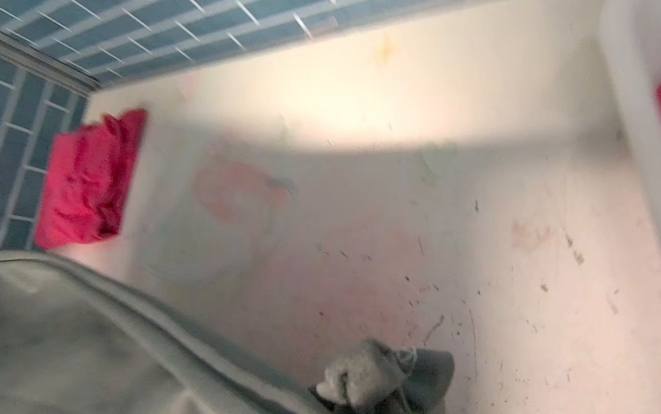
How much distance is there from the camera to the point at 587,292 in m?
0.220

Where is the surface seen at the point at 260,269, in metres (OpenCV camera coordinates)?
(-0.078, 0.068, 0.378)

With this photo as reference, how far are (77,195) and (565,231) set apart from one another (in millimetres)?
669

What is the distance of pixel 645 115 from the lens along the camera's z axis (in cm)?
15.1

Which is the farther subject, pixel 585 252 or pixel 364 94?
pixel 364 94

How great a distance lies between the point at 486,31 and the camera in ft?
0.995

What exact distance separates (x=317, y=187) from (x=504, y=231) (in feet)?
0.643

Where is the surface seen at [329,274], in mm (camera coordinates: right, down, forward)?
(1, 65, 331)

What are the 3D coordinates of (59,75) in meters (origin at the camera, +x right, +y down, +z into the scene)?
(-0.533, -0.245, 0.691)

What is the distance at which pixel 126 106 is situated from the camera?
61.9 centimetres

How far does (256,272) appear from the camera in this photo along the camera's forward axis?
0.379 m

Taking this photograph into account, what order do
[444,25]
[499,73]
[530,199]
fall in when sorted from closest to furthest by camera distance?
[530,199], [499,73], [444,25]

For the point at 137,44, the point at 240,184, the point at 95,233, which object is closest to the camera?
the point at 240,184

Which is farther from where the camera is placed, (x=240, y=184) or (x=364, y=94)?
(x=240, y=184)

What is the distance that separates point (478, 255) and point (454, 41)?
0.205m

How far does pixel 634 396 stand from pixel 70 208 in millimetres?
725

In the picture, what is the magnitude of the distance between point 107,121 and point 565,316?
65.4 centimetres

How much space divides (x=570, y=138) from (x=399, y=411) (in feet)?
0.874

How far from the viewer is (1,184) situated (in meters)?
0.641

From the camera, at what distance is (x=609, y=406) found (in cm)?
20.0

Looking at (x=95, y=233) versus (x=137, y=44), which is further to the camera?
(x=137, y=44)

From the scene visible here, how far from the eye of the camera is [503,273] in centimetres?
25.0

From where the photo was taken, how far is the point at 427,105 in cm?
31.7
